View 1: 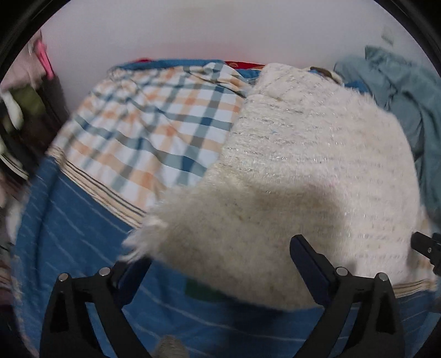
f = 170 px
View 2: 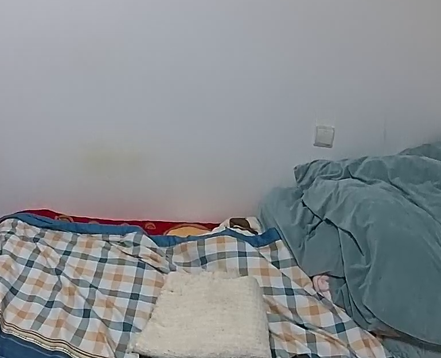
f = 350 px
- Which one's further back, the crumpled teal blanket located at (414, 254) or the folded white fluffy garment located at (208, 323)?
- the crumpled teal blanket
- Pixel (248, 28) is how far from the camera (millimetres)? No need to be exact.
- 1368 millimeters
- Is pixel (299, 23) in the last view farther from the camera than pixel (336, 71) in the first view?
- yes
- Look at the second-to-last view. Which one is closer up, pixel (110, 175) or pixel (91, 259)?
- pixel (91, 259)
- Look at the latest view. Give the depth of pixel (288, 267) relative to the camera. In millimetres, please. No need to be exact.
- 1385 millimeters
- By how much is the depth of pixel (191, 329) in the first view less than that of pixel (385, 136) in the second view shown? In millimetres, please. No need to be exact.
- 1386 millimeters
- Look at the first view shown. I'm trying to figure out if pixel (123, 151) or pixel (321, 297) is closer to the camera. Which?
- pixel (321, 297)
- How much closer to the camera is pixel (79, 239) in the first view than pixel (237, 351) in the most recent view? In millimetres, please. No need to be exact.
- 571 millimeters
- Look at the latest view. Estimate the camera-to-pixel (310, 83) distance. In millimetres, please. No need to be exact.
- 1479 millimeters
